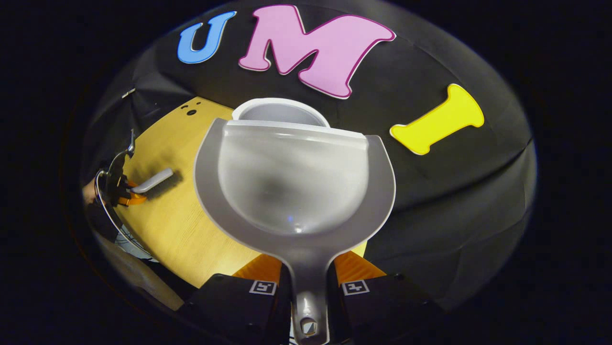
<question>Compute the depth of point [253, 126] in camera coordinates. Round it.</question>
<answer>Around 7in.</answer>
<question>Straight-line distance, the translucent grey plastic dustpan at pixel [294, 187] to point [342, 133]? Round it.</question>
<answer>4in</answer>
